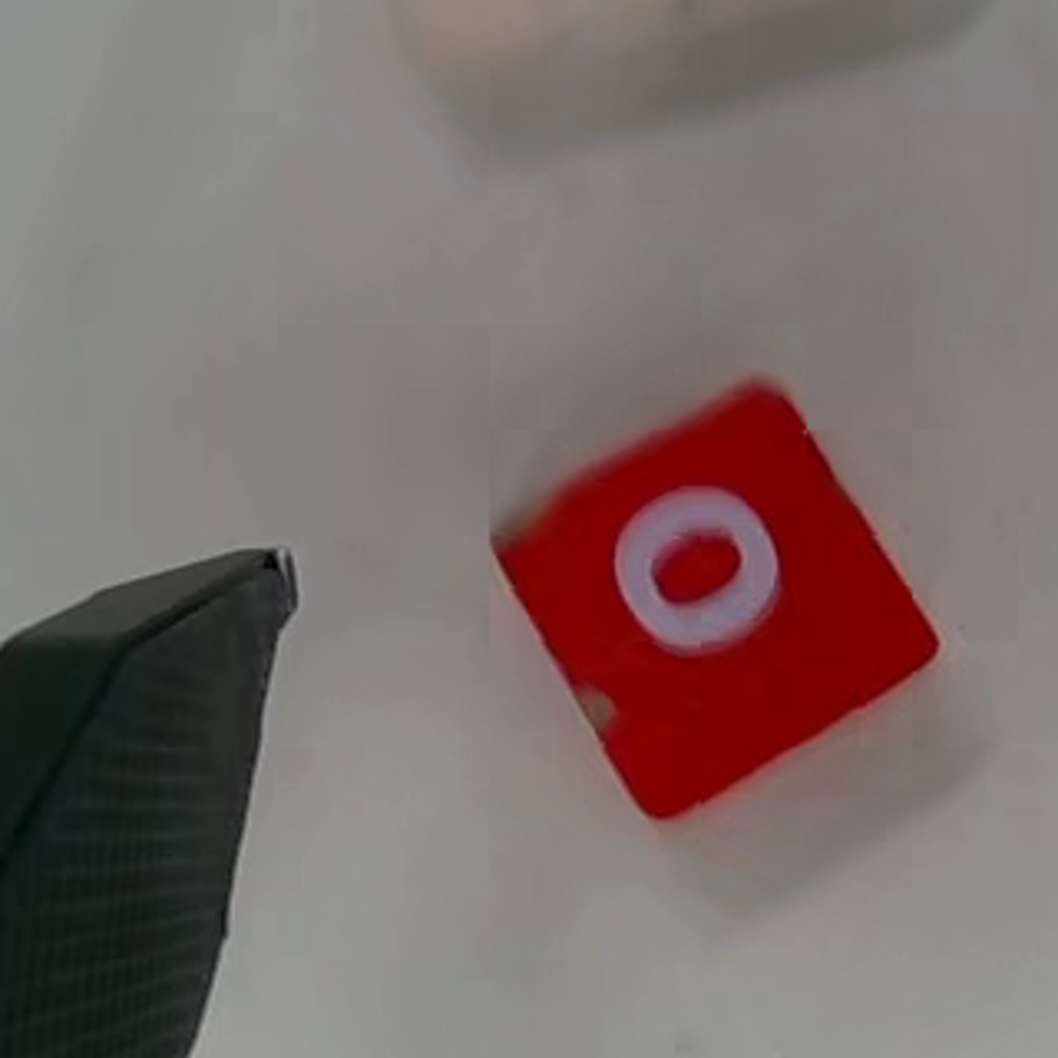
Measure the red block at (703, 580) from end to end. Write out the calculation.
Physical size ~ 3.4 cm
Edge pixels: (625, 450), (800, 742)
Size in pixels = sqrt((800 - 625)**2 + (742 - 450)**2) = 340 px
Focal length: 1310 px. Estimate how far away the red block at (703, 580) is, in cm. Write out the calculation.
Distance from the camera = focal length * physical size / size in pixels = 1310 * 3.4 / 340 = 13.1 cm
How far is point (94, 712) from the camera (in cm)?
7.0
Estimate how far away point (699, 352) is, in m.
0.14
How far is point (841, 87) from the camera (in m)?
0.15
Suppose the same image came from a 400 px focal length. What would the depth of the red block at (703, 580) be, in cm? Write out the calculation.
Distance from the camera = focal length * physical size / size in pixels = 400 * 3.4 / 340 = 4.0 cm
